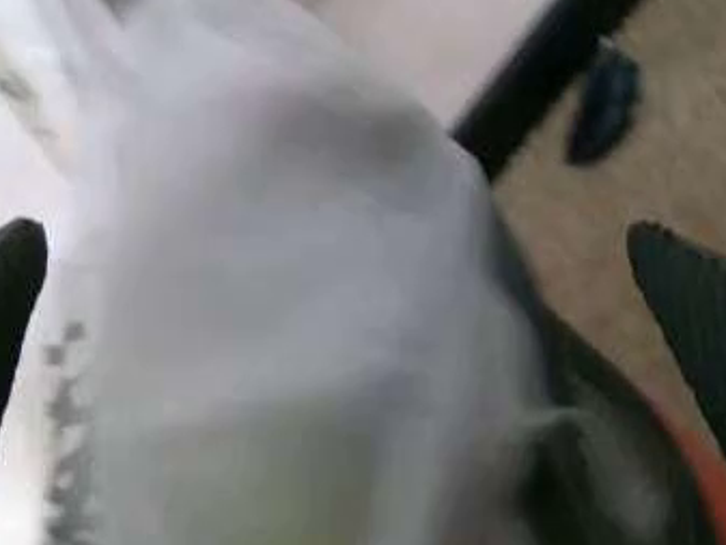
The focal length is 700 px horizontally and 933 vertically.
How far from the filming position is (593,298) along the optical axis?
45.2cm

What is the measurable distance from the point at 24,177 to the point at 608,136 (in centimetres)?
37.8

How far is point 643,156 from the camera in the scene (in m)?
0.453

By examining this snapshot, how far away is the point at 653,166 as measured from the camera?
44.5 cm

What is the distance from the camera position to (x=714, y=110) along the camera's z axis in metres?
0.428

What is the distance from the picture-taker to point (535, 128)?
20.09 inches

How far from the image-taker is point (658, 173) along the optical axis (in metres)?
0.443

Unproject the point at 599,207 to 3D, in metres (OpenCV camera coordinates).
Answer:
(0.146, -0.031, 0.465)

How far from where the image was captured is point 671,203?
43.1 cm

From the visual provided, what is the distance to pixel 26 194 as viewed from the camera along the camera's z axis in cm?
43.8

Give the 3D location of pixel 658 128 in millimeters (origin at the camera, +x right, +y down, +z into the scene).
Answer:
(176, -66, 451)

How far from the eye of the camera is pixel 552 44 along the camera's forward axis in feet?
1.567

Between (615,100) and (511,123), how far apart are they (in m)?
0.066

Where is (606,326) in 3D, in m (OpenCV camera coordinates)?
(0.142, 0.023, 0.441)
